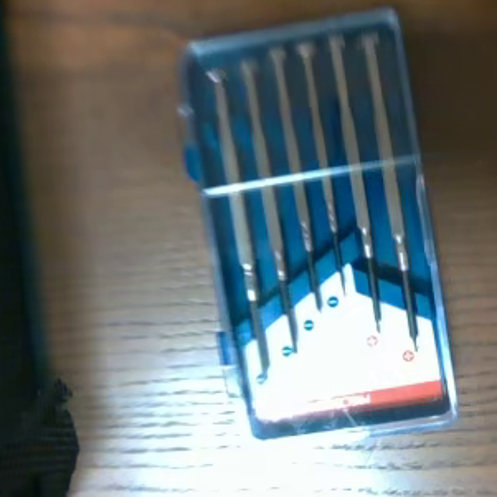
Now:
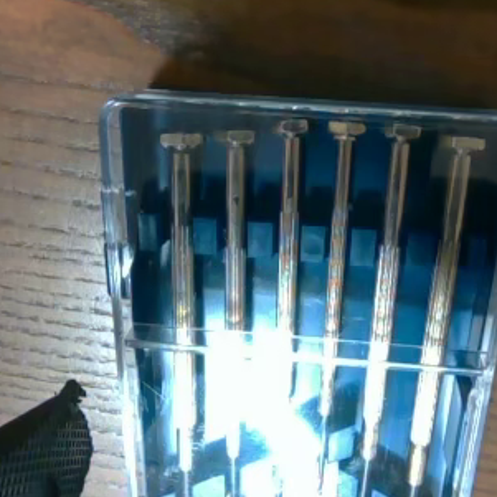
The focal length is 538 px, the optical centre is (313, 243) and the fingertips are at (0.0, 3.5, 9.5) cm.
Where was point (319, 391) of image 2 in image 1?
[326, 215]
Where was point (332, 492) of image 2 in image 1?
[352, 289]
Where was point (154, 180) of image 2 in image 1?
[205, 103]
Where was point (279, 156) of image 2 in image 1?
[273, 72]
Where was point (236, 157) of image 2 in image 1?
[249, 79]
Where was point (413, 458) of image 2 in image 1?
[398, 248]
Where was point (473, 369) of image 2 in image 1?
[409, 156]
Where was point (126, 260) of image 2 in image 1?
[195, 155]
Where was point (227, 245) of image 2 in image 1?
[253, 133]
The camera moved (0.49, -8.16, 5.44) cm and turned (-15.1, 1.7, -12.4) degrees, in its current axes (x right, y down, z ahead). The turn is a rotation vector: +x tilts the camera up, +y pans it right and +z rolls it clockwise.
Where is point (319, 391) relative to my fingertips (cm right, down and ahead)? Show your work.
Same point in image 1: (326, 215)
Lens distortion: small
Without the rotation = (326, 215) rotated by (15.1, -1.7, 12.4) degrees = (332, 71)
Disparity in y = 71 − 391 = -320 px
Pixels from centre = 71 − 243 = -172 px
Depth = (focal length × move down − pixels from centre × move ahead) ÷ disparity = (538 × (-8.16) − (-172) × 5.44) ÷ (-320) = (-4390.08 − (-935.68)) ÷ (-320) = -3454.4 ÷ (-320) = 10.8 cm
Right of the camera = (x − centre x) × depth ÷ focal length = (319 − 313) × 10.8 ÷ 538 = 0.1 cm
Down from the camera = (y − centre y) × depth ÷ focal length = (391 − 243) × 10.8 ÷ 538 = 3.0 cm
From the fingertips = (right, down, depth) − fingertips = (0.1, 3.0, 10.8) − (0.0, 3.5, 9.5) = (0.1, -0.5, 1.3) cm
Between the fingers? maybe
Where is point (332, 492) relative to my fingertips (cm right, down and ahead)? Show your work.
Same point in image 1: (352, 289)
Lens distortion: small
Without the rotation = (352, 289) rotated by (15.1, -1.7, 12.4) degrees = (341, 153)
Disparity in y = 153 − 492 = -339 px
Pixels from centre = 153 − 243 = -90 px
Depth = (focal length × move down − pixels from centre × move ahead) ÷ disparity = (538 × (-8.16) − (-90) × 5.44) ÷ (-339) = (-4390.08 − (-489.6)) ÷ (-339) = -3900.48 ÷ (-339) = 11.5 cm
Right of the camera = (x − centre x) × depth ÷ focal length = (332 − 313) × 11.5 ÷ 538 = 0.4 cm
Down from the camera = (y − centre y) × depth ÷ focal length = (492 − 243) × 11.5 ÷ 538 = 5.3 cm
From the fingertips = (right, down, depth) − fingertips = (0.4, 5.3, 11.5) − (0.0, 3.5, 9.5) = (0.4, 1.8, 2.0) cm
Between the fingers? no
